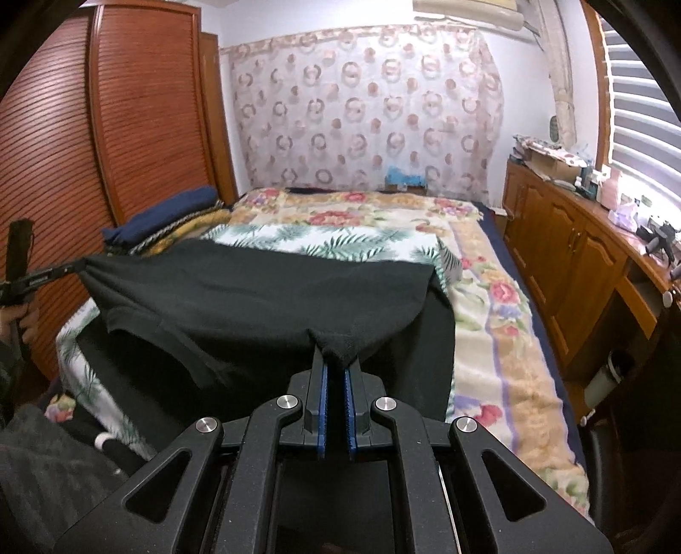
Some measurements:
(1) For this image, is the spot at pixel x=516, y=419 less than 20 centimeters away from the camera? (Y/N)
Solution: N
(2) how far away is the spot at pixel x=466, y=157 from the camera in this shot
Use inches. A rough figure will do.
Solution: roughly 68 inches
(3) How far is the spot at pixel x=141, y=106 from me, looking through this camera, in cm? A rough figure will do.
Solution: roughly 74 centimeters
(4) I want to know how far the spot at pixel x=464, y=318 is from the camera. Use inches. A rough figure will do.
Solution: roughly 25 inches
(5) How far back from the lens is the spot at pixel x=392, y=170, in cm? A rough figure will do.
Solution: roughly 197 centimeters
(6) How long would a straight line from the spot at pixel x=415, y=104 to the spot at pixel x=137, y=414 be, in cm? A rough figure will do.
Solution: roughly 224 centimeters
